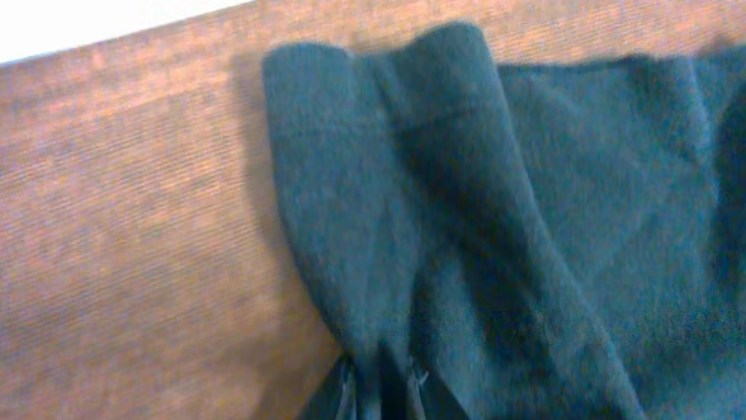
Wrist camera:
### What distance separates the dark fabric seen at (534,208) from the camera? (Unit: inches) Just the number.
4.5

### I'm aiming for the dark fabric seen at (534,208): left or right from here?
right

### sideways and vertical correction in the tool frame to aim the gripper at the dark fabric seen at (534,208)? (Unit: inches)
1.7 right, 1.0 up

